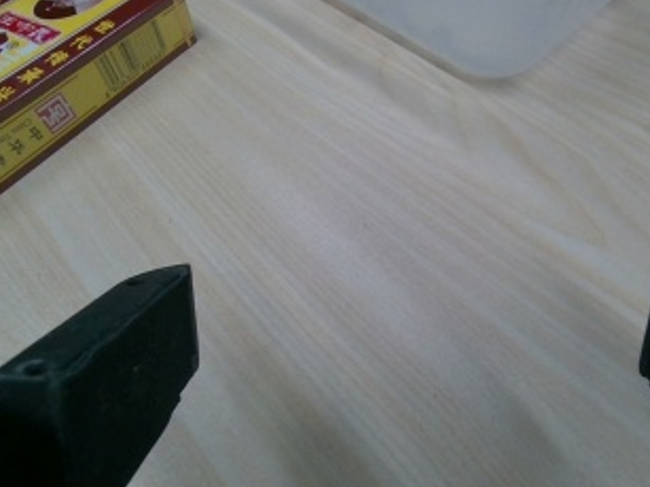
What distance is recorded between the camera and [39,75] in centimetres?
16.5

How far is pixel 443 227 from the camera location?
15.1 cm

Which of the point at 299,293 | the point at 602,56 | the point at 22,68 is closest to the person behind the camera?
the point at 299,293

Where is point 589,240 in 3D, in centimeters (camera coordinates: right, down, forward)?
(8.8, -0.1, 14.5)

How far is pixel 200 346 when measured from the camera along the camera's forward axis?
0.134m

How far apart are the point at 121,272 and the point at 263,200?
5.0cm

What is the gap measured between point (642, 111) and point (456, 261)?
111 millimetres

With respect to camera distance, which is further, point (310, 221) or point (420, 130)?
point (420, 130)

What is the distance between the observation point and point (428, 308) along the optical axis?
136mm

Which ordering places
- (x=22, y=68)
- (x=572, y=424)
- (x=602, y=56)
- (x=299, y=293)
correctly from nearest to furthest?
1. (x=572, y=424)
2. (x=299, y=293)
3. (x=22, y=68)
4. (x=602, y=56)

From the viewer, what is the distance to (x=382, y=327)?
0.134m

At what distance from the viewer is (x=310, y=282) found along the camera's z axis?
143 mm

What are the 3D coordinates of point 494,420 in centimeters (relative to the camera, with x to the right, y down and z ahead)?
(4.5, 4.7, 11.7)

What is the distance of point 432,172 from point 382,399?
0.083m

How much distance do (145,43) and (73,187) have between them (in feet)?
0.213

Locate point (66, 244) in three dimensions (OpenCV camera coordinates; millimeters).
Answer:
(-82, 0, 157)

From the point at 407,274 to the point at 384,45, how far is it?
0.383 feet

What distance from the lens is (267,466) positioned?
0.380 feet

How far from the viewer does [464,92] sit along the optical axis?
186 millimetres

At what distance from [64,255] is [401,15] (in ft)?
0.559

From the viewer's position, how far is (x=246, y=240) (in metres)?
0.153

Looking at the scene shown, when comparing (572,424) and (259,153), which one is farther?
(259,153)
